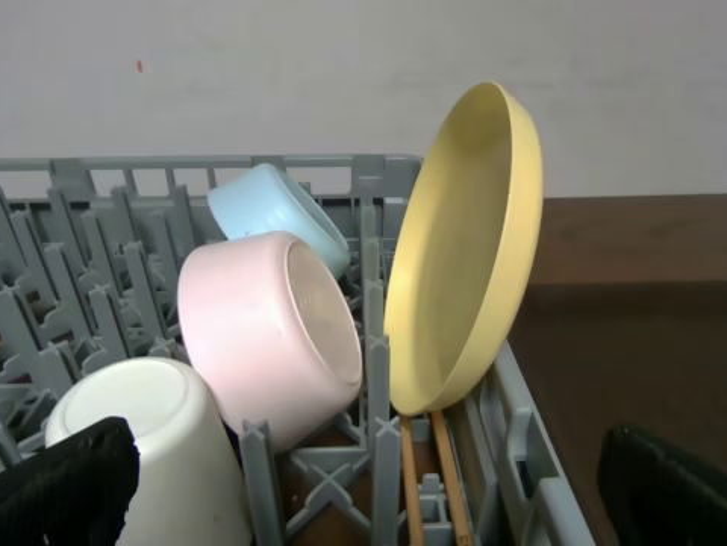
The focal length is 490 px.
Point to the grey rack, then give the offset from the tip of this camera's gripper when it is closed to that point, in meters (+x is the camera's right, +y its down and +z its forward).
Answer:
(12, 258), offset (-0.319, -0.047, 0.349)

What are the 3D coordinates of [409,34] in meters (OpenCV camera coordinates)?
(0.050, -0.258, 0.530)

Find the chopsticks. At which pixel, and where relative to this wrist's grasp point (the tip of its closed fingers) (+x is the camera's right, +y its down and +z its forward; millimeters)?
[412,489], offset (26, 77, 157)

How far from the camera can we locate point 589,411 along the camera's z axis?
32.2 centimetres

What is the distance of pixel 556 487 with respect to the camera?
164 mm

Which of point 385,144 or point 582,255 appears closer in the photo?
point 582,255

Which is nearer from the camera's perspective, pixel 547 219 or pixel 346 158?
pixel 346 158

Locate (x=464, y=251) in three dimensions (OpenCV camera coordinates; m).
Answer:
(0.064, -0.014, 0.314)

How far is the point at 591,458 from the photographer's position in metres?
0.291

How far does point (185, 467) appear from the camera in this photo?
0.181 m

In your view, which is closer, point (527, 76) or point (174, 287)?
point (174, 287)

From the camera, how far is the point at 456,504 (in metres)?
0.244

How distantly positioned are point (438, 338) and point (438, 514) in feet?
0.326

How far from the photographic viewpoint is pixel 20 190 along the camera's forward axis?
0.494 metres

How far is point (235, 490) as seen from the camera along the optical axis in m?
0.214

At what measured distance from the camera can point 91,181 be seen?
45.3cm

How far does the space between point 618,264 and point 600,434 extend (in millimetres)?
237

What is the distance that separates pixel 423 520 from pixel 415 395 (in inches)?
2.55

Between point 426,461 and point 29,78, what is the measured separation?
0.566 metres
